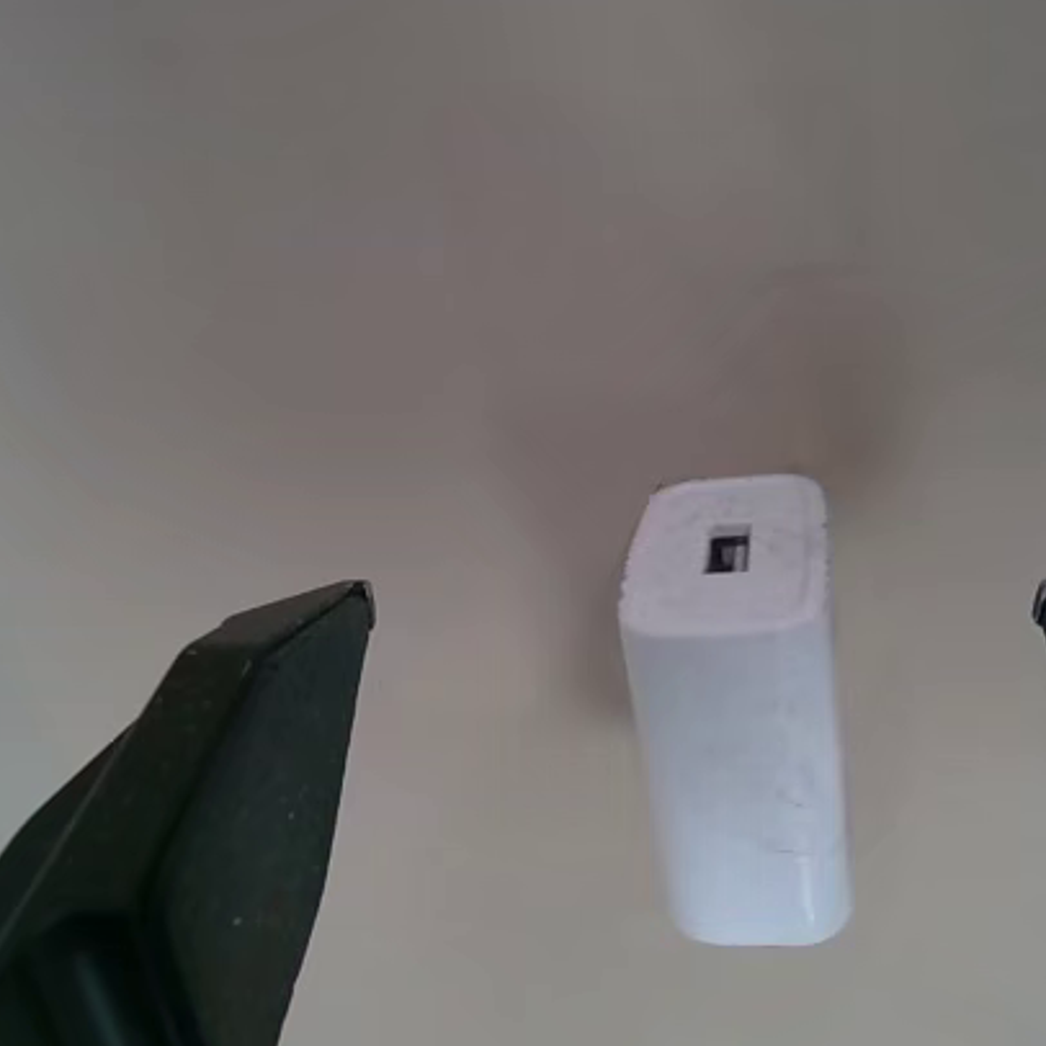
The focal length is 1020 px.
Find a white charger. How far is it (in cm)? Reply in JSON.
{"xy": [725, 593], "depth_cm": 10.2}
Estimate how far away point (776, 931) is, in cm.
11.7
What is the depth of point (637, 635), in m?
0.10
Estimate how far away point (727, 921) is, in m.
0.12
